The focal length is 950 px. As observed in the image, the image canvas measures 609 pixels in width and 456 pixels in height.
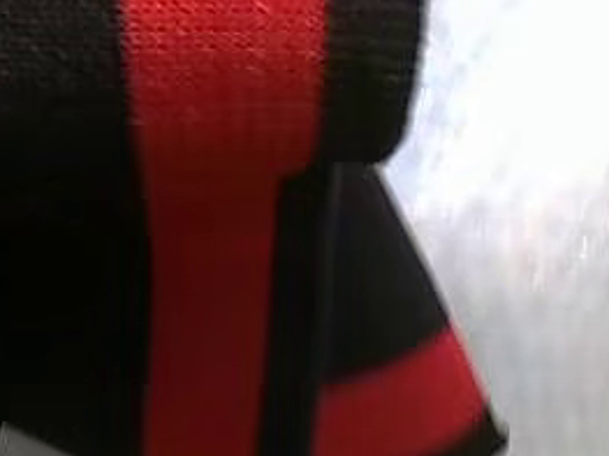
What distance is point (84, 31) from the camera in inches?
2.67

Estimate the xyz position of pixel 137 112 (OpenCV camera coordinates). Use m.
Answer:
(-0.013, -0.009, 0.071)

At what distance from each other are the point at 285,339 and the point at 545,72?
0.143 metres

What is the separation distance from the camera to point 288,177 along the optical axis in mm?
72

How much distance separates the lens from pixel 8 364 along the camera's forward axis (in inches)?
3.60

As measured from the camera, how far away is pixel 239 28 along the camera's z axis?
6.7 centimetres

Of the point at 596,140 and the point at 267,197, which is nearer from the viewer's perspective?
the point at 267,197

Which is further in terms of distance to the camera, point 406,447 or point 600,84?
point 600,84

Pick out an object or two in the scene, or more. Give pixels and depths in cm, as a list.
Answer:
- bubble wrap (603,177): 21.1 cm

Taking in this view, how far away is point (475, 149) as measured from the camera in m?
0.199

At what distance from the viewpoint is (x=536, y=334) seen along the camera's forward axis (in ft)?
0.663

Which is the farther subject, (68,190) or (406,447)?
(406,447)

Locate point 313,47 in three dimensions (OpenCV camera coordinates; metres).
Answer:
(0.001, -0.013, 0.067)

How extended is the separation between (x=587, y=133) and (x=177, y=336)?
0.485ft

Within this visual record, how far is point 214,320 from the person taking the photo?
0.275 ft

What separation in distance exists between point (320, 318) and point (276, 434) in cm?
1.6

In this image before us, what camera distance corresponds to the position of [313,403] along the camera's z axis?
93 mm
